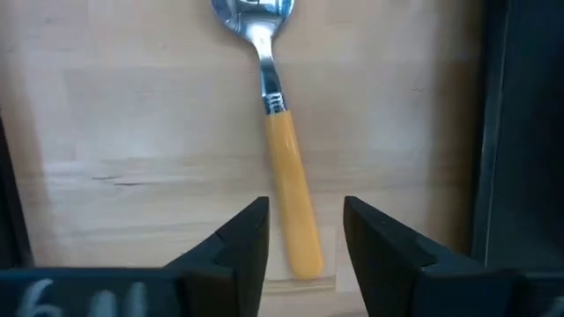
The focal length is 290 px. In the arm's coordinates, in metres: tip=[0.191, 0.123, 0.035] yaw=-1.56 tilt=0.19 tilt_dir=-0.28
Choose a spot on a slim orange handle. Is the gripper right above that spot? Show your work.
Slim orange handle: at (294, 199)
Going straight down, the gripper lands at: (298, 181)
Gap right in the image ≈ -0.002 m
Gap up in the image ≈ -0.011 m
Image right, in the arm's axes = (cos(yaw), sin(yaw)) = (cos(-1.56), sin(-1.56)) = (0.011, -1.000)
Image up, in the arm's axes = (-sin(yaw), cos(yaw)) = (1.000, 0.011)
Move = gap right * image right + gap up * image up = -0.002 * (0.011, -1.000) + (-0.011) * (1.000, 0.011) = (-0.011, 0.002) m
New position = tip + move = (0.191, 0.123) + (-0.011, 0.002) = (0.180, 0.125) m
Length of the move = sqrt((-0.011)^2 + 0.002^2) = 0.011 m
Lined up (within 0.02 m)? 0.011 < 0.02, so yes
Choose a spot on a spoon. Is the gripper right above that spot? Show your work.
Spoon: at (253, 18)
Going straight down, the gripper lands at: (298, 181)
Gap right in the image ≈ -0.022 m
Gap up in the image ≈ 0.082 m
Image right, in the arm's axes = (cos(yaw), sin(yaw)) = (cos(-1.56), sin(-1.56)) = (0.011, -1.000)
Image up, in the arm's axes = (-sin(yaw), cos(yaw)) = (1.000, 0.011)
Move = gap right * image right + gap up * image up = -0.022 * (0.011, -1.000) + 0.082 * (1.000, 0.011) = (0.082, 0.023) m
New position = tip + move = (0.191, 0.123) + (0.082, 0.023) = (0.273, 0.146) m
Length of the move = sqrt(0.082^2 + 0.023^2) = 0.085 m
Lined up (within 0.02 m)? 0.085 >= 0.02, so no
